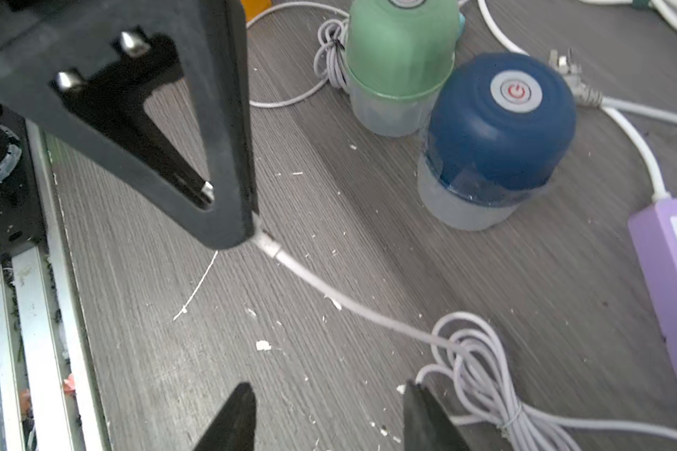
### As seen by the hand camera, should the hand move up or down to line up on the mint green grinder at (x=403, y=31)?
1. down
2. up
2. up

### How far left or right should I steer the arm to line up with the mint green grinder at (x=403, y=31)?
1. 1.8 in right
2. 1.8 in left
1. 1.8 in right

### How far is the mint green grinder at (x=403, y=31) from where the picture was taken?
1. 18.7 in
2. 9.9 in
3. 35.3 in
2. 9.9 in

